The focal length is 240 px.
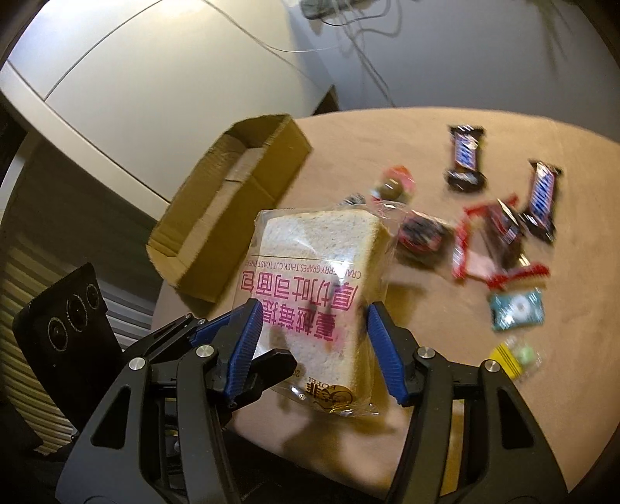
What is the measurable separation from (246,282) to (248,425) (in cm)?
15.8

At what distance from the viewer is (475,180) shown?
173 millimetres

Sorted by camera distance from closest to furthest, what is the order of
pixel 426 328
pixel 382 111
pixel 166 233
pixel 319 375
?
pixel 319 375
pixel 426 328
pixel 382 111
pixel 166 233

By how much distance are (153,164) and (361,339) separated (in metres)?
0.41

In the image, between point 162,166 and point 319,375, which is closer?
point 319,375

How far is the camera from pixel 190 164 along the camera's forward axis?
39.1cm

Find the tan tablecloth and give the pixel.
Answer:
(559, 401)

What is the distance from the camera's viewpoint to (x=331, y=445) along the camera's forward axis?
0.456 ft

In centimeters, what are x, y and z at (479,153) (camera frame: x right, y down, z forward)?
(16.6, -8.9, 17.9)

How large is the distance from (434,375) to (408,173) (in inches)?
7.95

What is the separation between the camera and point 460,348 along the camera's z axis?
0.13m

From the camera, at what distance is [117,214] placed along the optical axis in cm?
36.9

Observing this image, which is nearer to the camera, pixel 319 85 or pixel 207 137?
pixel 207 137

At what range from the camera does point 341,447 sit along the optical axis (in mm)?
135

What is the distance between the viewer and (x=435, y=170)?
21.0cm

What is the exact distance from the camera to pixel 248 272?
14.5 centimetres

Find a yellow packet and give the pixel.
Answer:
(512,357)

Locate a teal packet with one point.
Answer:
[515,310]

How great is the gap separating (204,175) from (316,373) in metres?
0.37

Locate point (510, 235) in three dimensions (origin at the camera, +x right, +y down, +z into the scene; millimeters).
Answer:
(140, -5, 124)
